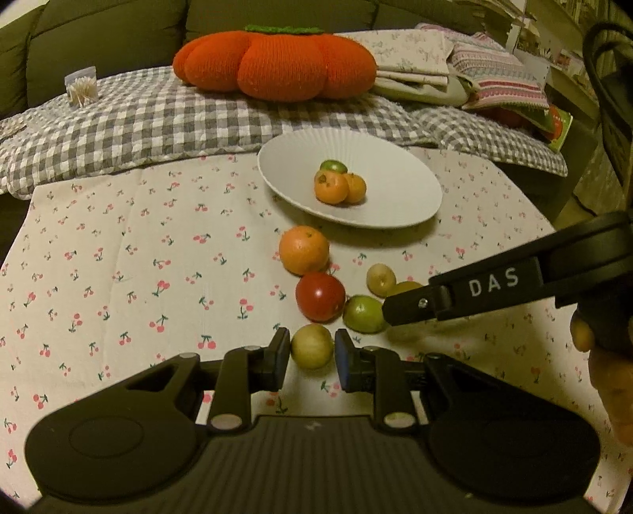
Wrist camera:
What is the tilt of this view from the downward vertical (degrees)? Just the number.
44

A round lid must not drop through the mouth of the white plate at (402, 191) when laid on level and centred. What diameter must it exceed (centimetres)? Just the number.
20

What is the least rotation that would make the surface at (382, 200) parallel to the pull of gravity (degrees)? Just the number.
74

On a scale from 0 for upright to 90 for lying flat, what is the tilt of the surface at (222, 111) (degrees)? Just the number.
67

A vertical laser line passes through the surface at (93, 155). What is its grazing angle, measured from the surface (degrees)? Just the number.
43

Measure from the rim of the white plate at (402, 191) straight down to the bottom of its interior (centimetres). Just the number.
4

